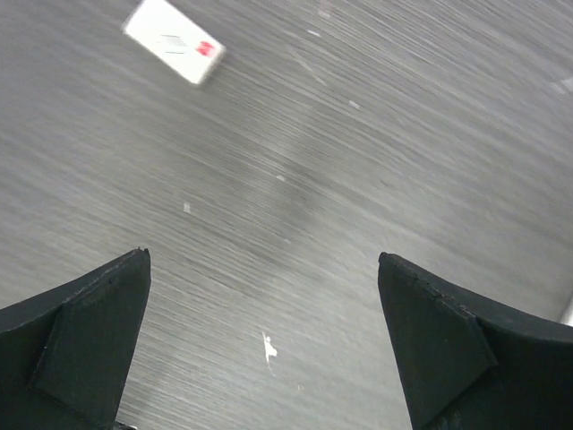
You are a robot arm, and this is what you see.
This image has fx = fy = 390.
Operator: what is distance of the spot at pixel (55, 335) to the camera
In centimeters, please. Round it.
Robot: 8 cm
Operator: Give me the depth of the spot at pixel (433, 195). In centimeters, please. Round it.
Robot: 29 cm
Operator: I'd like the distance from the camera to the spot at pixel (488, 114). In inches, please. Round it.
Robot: 11 in
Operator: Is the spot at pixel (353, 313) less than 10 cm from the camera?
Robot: no
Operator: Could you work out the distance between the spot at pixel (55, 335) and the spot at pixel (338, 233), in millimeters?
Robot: 221 mm
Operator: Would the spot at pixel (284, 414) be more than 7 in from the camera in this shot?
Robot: yes
